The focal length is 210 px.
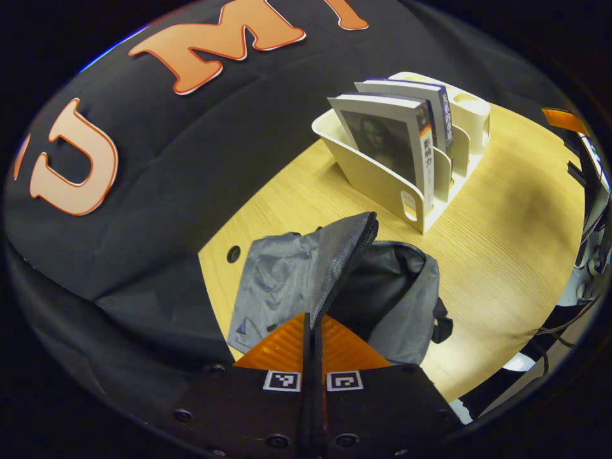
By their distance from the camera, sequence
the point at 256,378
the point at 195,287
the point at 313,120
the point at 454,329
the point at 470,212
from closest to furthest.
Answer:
the point at 256,378, the point at 454,329, the point at 470,212, the point at 313,120, the point at 195,287

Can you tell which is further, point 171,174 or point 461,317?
point 171,174

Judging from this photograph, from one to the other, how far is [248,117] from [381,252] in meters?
0.475

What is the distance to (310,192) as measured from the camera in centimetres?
54.1

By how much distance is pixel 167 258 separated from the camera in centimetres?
58.9

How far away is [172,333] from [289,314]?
0.695 meters

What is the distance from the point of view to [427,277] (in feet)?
0.849

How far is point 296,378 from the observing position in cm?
6.2

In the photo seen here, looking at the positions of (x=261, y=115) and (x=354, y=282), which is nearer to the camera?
(x=354, y=282)

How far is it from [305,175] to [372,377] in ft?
1.893

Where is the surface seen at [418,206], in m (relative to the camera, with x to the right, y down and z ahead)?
(0.166, -0.040, 0.267)

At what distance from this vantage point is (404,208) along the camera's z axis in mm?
330

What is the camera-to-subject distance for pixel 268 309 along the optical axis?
39.2 centimetres

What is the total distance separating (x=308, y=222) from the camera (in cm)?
49.7

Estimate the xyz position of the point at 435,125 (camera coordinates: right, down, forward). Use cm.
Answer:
(20.0, -18.4, 23.0)

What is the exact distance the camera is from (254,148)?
522 mm

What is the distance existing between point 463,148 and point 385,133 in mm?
174
